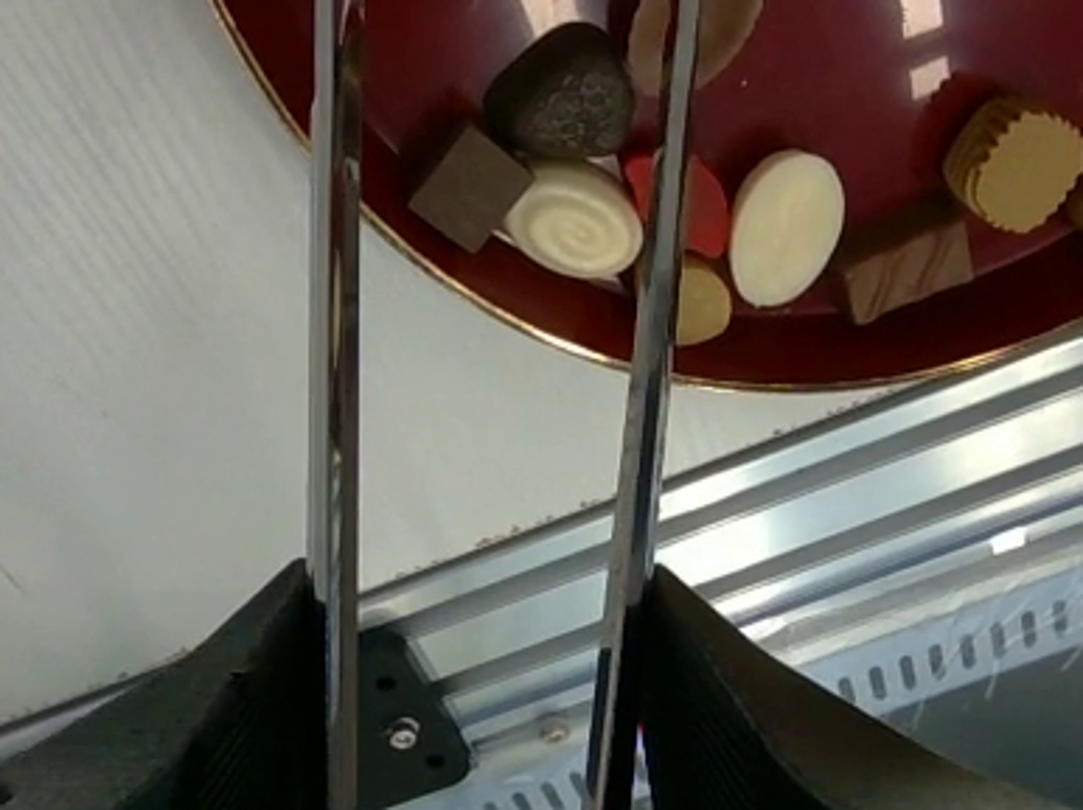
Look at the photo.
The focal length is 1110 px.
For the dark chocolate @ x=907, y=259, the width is 2.2 centimeters.
